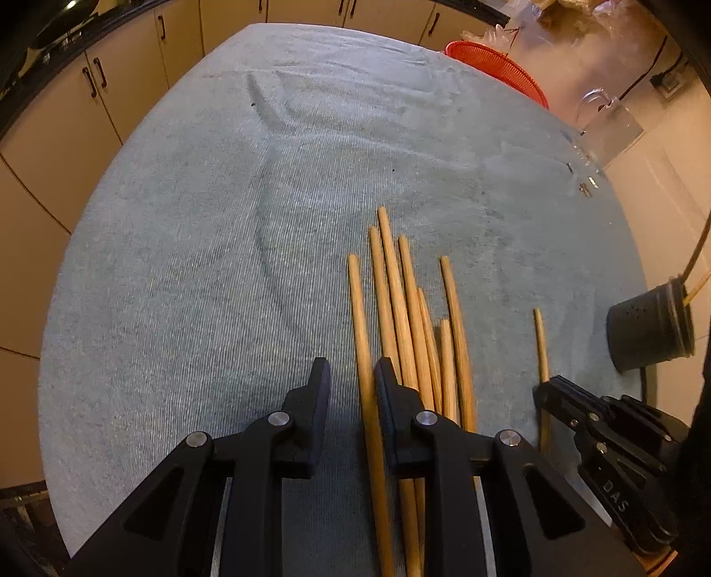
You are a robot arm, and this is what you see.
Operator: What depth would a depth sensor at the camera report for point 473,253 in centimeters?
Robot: 16.7
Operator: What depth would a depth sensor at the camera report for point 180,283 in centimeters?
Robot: 12.3
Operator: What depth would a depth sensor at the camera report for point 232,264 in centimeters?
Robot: 13.2
